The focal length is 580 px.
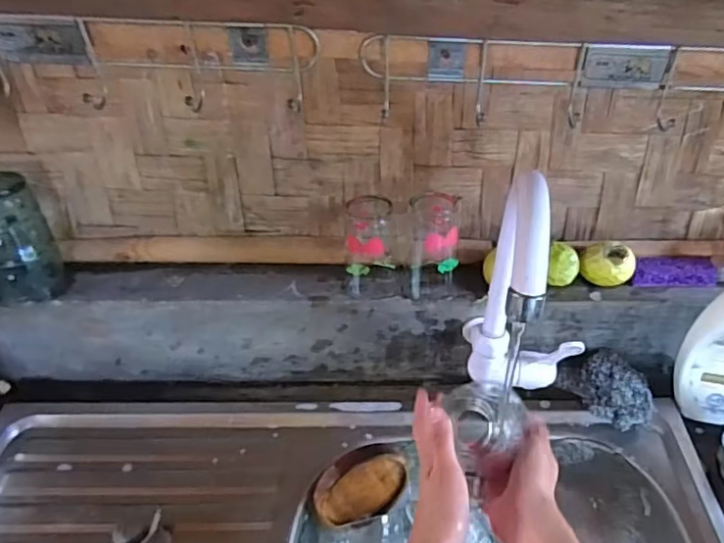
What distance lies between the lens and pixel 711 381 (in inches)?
23.32

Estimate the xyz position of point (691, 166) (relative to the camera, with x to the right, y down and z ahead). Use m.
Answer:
(0.368, -0.118, 0.606)

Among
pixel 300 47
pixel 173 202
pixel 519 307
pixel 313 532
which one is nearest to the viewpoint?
pixel 519 307

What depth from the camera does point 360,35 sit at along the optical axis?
38.2cm

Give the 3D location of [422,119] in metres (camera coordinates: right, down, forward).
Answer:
(0.067, -0.163, 0.611)

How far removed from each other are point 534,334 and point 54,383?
56.6 centimetres

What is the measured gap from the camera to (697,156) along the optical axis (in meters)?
0.601

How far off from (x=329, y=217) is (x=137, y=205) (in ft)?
0.706

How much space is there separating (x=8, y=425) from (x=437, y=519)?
515 mm

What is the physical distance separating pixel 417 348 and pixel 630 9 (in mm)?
411

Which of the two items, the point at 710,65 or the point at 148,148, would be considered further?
the point at 148,148

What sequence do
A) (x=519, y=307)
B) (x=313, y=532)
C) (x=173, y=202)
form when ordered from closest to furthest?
(x=519, y=307), (x=313, y=532), (x=173, y=202)

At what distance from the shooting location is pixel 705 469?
57.3 centimetres

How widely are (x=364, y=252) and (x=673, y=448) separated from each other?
0.390 metres

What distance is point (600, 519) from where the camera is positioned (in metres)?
0.628

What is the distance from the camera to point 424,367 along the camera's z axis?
69.3 centimetres

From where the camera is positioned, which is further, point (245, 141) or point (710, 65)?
point (245, 141)

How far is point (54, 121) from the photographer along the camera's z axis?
2.137 ft

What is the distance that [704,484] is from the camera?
557mm

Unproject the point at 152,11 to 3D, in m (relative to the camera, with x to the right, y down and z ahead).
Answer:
(-0.138, -0.175, 0.403)

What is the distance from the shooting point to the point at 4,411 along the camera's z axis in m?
0.705

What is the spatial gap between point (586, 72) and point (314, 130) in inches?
12.63
